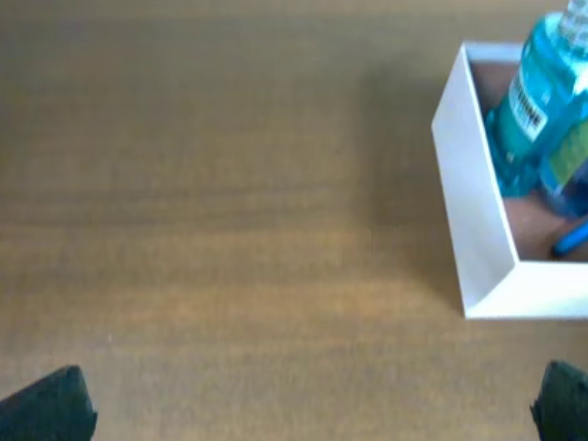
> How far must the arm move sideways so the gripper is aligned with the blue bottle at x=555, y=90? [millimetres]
Probably 155 millimetres right.
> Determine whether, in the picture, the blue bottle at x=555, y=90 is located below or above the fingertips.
The blue bottle at x=555, y=90 appears above the fingertips in the picture.
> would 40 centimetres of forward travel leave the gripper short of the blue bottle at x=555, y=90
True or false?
false
